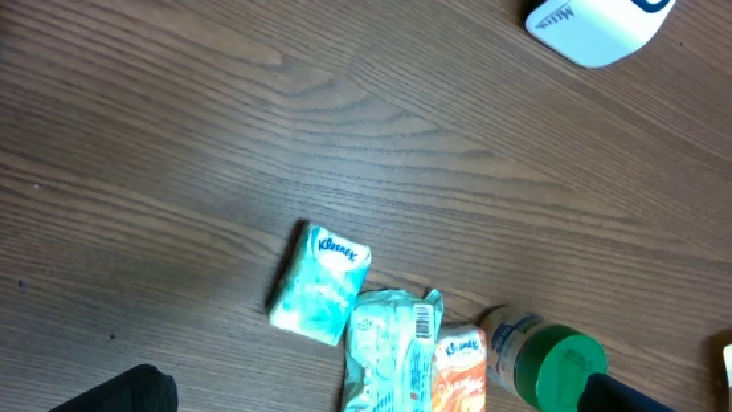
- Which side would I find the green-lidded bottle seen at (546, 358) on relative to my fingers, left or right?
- Right, I think.
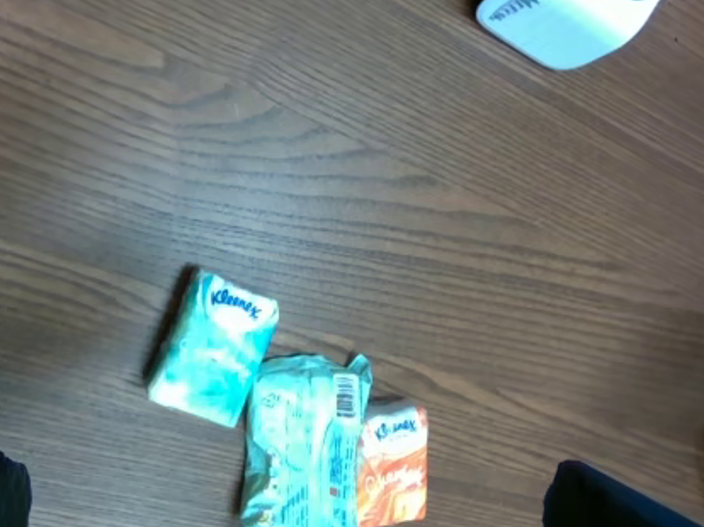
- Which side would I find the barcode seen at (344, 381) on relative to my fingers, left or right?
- Right, I think.
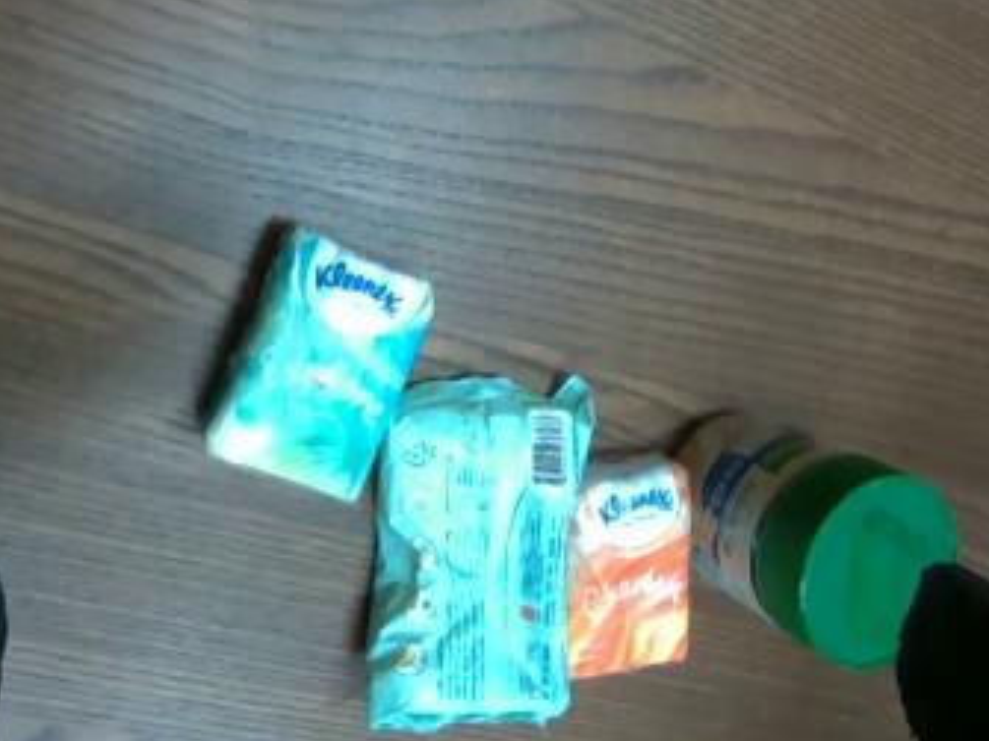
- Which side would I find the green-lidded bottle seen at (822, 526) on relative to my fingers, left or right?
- Right, I think.
